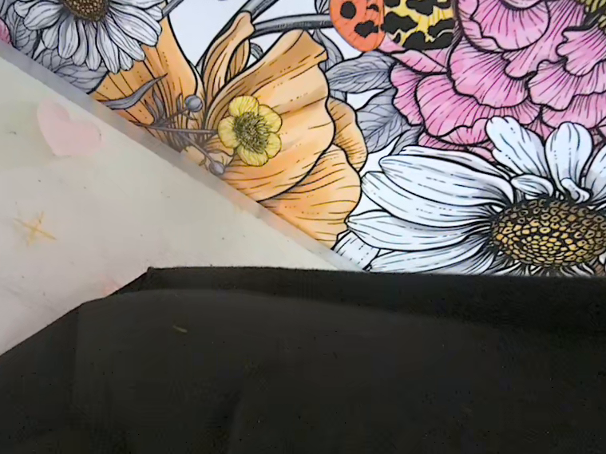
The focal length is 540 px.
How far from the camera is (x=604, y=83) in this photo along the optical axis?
44.4cm

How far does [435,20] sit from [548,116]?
12.0 centimetres

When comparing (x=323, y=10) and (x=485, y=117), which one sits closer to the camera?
(x=323, y=10)

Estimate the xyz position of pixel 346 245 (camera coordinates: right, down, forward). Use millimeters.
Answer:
(41, 21, 575)

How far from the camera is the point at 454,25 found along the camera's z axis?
0.424 m

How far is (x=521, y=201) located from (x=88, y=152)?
0.379 m

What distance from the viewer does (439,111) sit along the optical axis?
46.9 cm

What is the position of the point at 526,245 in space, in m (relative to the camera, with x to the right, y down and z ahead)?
(0.210, 0.021, 0.555)

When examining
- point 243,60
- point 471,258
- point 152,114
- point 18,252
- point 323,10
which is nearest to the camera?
point 18,252

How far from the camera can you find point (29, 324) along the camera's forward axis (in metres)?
0.317

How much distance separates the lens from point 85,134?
1.394ft

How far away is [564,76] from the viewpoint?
444mm

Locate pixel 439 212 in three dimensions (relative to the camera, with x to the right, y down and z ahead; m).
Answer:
(0.124, -0.009, 0.536)

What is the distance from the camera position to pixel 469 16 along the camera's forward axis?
41.9 cm

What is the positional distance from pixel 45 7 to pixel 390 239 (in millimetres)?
368

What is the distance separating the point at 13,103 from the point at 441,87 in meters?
0.329

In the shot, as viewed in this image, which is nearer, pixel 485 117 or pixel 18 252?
pixel 18 252

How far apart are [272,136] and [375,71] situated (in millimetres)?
101

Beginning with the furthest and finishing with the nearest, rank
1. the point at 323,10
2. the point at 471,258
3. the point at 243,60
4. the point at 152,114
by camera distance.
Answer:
the point at 471,258 > the point at 152,114 > the point at 243,60 > the point at 323,10

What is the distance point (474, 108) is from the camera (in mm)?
465

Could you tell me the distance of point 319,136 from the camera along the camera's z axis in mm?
491
